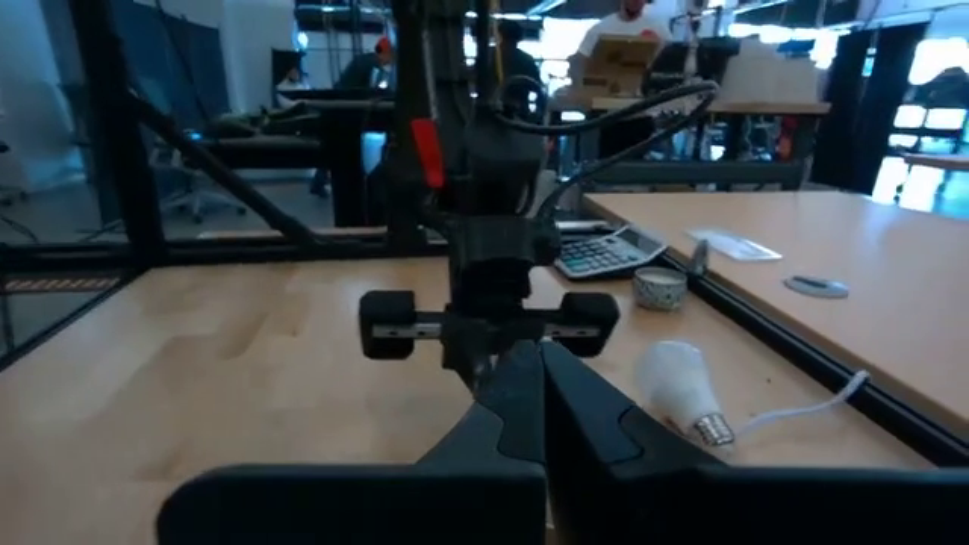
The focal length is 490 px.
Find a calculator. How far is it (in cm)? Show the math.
Position in the image: (607, 256)
Opposite edges: (559, 270), (661, 239)
Apparent span = √((661 - 559)² + (270 - 239)²) = 107 px
Physical span ≈ 14.9 cm
Distance from the camera = focal length · physical span / apparent span = 490 · 14.9 / 107 = 68.2 cm
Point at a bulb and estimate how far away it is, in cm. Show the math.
Position in the image: (671, 370)
Opposite edges: (659, 342), (697, 439)
Apparent span = √((697 - 659)² + (439 - 342)²) = 104 px
Physical span ≈ 7.7 cm
Distance from the camera = focal length · physical span / apparent span = 490 · 7.7 / 104 = 36.3 cm
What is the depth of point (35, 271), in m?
0.677
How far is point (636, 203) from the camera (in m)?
1.162
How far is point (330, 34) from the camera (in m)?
4.840
